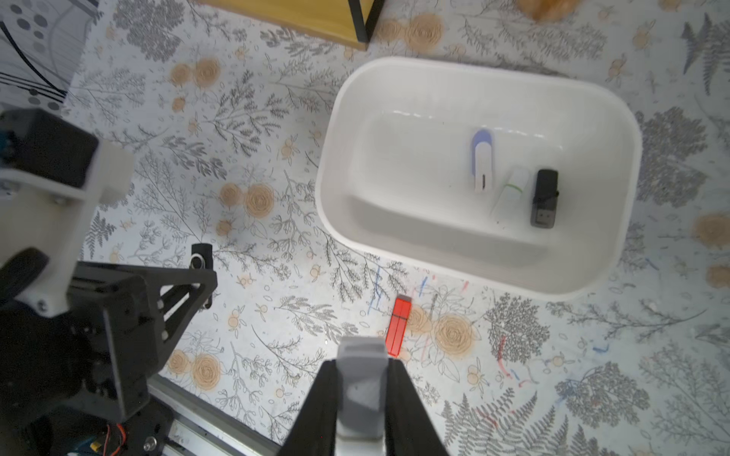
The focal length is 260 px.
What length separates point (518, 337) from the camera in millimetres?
256

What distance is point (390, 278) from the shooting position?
28.1 centimetres

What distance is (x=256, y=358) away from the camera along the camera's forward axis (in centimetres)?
29.9

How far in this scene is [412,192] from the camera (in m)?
0.28

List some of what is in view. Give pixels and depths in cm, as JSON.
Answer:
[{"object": "grey flash drive", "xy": [362, 387], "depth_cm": 8.5}, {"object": "white storage box", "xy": [442, 233], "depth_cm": 27.2}]

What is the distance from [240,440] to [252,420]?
0.02 meters

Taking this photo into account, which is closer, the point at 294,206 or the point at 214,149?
the point at 294,206

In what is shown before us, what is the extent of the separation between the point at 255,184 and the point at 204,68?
0.551 ft

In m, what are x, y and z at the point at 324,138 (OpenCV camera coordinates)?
(-0.044, -0.099, 0.305)

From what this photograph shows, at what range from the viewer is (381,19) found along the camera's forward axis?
0.999 ft

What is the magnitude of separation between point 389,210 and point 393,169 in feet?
0.14

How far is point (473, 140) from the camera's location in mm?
273

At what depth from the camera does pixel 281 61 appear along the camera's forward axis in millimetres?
322

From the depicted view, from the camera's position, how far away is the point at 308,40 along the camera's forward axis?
318mm

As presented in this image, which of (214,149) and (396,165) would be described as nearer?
(396,165)

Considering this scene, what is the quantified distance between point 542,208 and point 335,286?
0.23m

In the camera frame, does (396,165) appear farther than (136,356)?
Yes

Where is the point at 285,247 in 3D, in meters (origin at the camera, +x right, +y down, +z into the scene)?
(-0.089, 0.022, 0.303)
